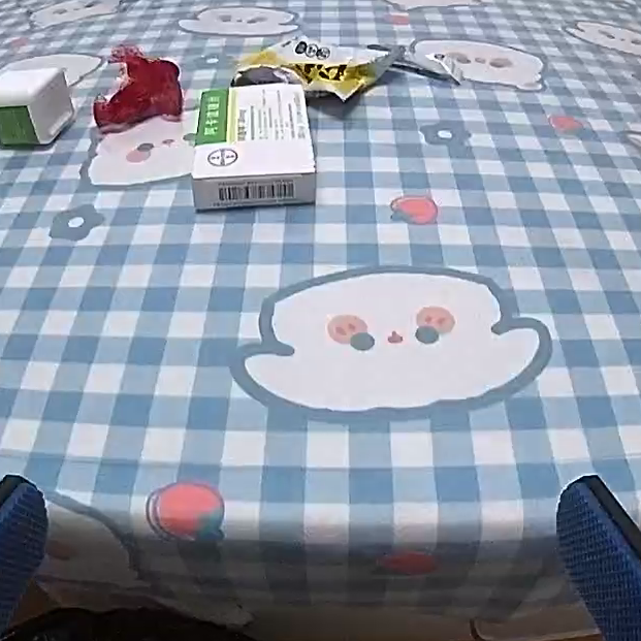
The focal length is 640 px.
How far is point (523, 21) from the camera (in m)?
0.500
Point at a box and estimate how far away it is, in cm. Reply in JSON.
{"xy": [254, 146], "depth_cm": 31.5}
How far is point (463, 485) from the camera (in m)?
0.209
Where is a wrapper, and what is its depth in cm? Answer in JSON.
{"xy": [140, 92], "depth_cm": 37.3}
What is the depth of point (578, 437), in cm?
21.9
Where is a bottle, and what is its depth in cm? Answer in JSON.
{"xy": [20, 104], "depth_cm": 34.2}
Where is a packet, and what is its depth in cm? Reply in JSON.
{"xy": [319, 66], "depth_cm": 38.0}
